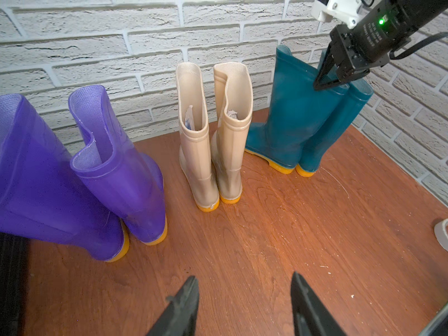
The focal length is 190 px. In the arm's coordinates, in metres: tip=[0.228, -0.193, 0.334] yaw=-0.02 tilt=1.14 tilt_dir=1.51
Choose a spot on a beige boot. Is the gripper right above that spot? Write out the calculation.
Beige boot: pixel (195, 154)
Spot straight below the gripper: (230, 319)
Gap right in the picture ≈ -0.068 m
Gap up in the picture ≈ 0.176 m
Picture right, in the arm's axes = (cos(yaw), sin(yaw)) = (cos(-0.02), sin(-0.02)) = (1.000, -0.020)
Picture up, in the arm's axes = (-sin(yaw), cos(yaw)) = (0.020, 1.000)
Move = gap right × picture right + gap up × picture up = -0.068 × (1.000, -0.020) + 0.176 × (0.020, 1.000) = (-0.064, 0.177) m
New position = tip + move = (0.228, -0.193) + (-0.064, 0.177) = (0.164, -0.016) m
Distance to move = √((-0.064)² + 0.177²) = 0.188 m
Lined up (within 0.02 m)? 0.188 ≥ 0.02, so no
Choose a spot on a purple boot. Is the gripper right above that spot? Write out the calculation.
Purple boot: pixel (120, 174)
Spot straight below the gripper: (230, 319)
Gap right in the picture ≈ -0.140 m
Gap up in the picture ≈ 0.116 m
Picture right, in the arm's axes = (cos(yaw), sin(yaw)) = (cos(-0.02), sin(-0.02)) = (1.000, -0.020)
Picture up, in the arm's axes = (-sin(yaw), cos(yaw)) = (0.020, 1.000)
Move = gap right × picture right + gap up × picture up = -0.140 × (1.000, -0.020) + 0.116 × (0.020, 1.000) = (-0.138, 0.119) m
New position = tip + move = (0.228, -0.193) + (-0.138, 0.119) = (0.090, -0.074) m
Distance to move = √((-0.138)² + 0.119²) = 0.182 m
Lined up (within 0.02 m)? 0.182 ≥ 0.02, so no
